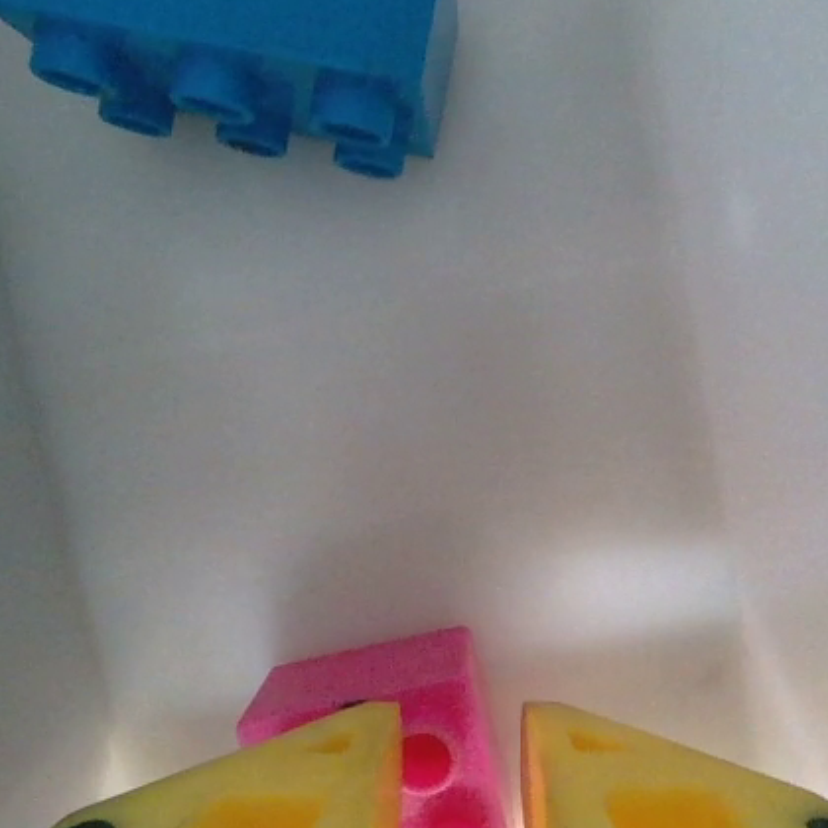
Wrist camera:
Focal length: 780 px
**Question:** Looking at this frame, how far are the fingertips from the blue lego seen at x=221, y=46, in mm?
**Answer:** 81 mm

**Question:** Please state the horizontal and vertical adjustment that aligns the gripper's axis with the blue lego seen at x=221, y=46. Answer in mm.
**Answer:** 25 mm left, 75 mm up

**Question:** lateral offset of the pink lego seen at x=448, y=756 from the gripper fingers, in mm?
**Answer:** 2 mm left

